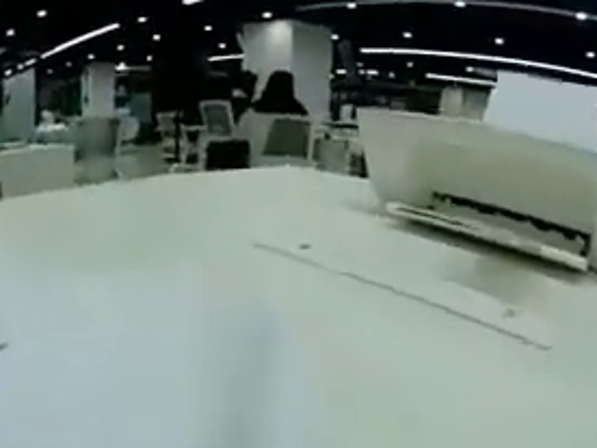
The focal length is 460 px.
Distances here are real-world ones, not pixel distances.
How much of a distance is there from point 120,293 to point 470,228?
1.374ft

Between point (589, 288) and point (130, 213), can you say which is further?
point (130, 213)

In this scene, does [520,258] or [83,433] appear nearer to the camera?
[83,433]

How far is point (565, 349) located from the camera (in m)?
0.267

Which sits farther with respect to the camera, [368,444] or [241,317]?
[241,317]

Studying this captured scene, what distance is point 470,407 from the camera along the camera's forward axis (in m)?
0.195

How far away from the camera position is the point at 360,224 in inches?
22.49

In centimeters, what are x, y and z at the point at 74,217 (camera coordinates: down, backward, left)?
(-1.6, -51.2, 27.2)

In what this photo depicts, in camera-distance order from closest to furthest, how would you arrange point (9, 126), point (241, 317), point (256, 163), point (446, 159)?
1. point (241, 317)
2. point (446, 159)
3. point (256, 163)
4. point (9, 126)

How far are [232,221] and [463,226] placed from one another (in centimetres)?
28.3

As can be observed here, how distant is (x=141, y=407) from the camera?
173 mm

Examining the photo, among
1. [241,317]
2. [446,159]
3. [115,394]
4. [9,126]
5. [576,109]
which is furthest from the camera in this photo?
[9,126]

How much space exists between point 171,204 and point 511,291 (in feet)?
1.442

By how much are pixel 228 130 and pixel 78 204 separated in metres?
3.265

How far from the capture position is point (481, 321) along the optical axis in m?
0.300

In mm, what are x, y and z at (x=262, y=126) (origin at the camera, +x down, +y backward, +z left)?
(-518, -2368, 179)

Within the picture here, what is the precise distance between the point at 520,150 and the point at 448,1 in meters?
5.022

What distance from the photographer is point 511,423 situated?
0.184 m

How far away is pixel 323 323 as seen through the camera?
276 millimetres

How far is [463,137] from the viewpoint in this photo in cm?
56.9

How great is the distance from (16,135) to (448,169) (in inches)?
159.34

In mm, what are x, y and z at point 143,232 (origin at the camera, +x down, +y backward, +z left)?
(6, -456, 160)

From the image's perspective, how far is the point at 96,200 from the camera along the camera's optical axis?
0.622 metres
